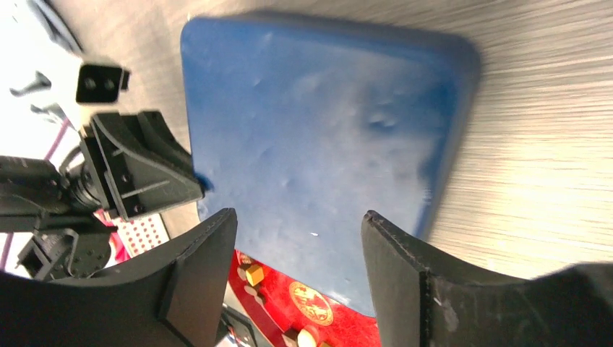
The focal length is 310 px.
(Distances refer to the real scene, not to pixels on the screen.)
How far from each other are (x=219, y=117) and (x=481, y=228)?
0.643 ft

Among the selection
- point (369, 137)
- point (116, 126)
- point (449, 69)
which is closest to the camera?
point (449, 69)

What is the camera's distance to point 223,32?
18.4cm

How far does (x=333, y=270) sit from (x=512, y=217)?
0.121m

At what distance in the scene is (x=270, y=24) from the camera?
0.542 feet

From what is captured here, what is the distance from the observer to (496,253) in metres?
0.214

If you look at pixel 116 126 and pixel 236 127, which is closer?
pixel 236 127

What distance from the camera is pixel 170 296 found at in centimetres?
7.7

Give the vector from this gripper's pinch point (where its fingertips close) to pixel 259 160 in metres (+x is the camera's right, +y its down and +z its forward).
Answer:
(-0.027, -0.029, 0.066)

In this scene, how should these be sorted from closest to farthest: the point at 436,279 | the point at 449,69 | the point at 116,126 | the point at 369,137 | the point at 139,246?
the point at 436,279, the point at 449,69, the point at 369,137, the point at 116,126, the point at 139,246

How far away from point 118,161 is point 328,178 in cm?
19.3

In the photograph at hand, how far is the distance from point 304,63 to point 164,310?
0.129 metres

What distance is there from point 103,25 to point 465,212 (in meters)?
0.487

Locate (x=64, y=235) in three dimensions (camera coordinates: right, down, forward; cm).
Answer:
(-25.6, 6.2, 33.3)

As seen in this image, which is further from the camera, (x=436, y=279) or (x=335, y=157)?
(x=335, y=157)

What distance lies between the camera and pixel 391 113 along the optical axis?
0.146 meters

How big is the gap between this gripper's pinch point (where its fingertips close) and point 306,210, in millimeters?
62

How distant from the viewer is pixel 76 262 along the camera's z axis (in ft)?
1.088

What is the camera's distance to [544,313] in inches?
1.64

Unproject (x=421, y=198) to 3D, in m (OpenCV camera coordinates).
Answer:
(0.059, 0.010, 0.156)

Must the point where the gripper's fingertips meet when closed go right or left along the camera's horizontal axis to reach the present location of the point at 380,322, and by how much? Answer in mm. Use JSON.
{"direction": "right", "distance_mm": 31}

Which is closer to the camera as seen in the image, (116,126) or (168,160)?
(116,126)

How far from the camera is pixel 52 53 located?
18.99 inches

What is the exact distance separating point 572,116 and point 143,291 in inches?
7.79

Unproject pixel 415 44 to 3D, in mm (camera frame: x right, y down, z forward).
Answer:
(48, -57, 134)

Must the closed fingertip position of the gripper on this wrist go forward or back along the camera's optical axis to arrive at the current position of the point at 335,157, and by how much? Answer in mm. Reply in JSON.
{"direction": "forward", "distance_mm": 28}

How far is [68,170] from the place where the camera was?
32.1 centimetres
